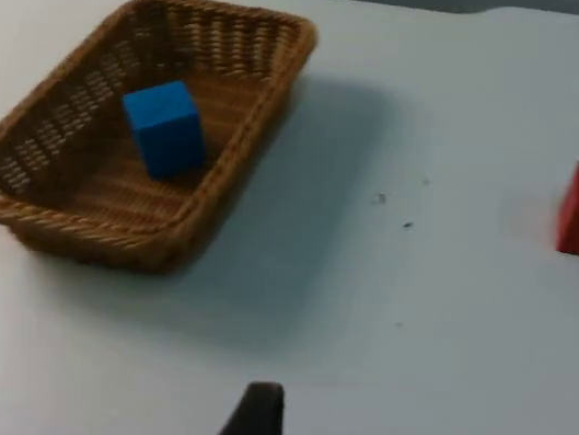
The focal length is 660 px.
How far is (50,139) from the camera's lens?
1.808 feet

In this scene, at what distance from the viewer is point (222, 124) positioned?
0.594 metres

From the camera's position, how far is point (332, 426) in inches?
15.63

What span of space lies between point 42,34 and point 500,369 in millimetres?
580

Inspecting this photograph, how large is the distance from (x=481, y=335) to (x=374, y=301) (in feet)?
0.243

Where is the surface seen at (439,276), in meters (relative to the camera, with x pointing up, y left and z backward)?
(-0.042, -0.107, -0.472)

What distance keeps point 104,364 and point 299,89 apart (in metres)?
0.323

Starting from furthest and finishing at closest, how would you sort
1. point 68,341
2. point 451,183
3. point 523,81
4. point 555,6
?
point 555,6 > point 523,81 > point 451,183 > point 68,341

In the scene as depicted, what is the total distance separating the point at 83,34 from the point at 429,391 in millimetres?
531

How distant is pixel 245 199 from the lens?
21.23 inches

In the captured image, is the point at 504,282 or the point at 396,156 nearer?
the point at 504,282

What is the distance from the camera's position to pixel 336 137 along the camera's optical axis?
0.587 metres

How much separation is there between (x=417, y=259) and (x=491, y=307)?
2.52 inches

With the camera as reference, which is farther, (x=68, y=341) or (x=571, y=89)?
(x=571, y=89)

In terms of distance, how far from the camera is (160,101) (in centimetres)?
53.0

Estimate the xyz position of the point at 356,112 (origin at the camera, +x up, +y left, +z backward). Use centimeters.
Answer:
(9.5, -6.1, -61.0)

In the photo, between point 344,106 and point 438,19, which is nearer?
point 344,106

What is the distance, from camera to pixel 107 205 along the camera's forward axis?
0.530 m

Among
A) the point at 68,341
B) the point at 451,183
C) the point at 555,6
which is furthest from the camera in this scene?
the point at 555,6

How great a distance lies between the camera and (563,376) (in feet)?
1.349

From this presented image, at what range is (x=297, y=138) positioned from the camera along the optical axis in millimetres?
589

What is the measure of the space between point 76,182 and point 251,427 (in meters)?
0.489

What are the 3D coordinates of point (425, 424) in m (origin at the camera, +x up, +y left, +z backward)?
(-0.124, -0.081, -0.394)
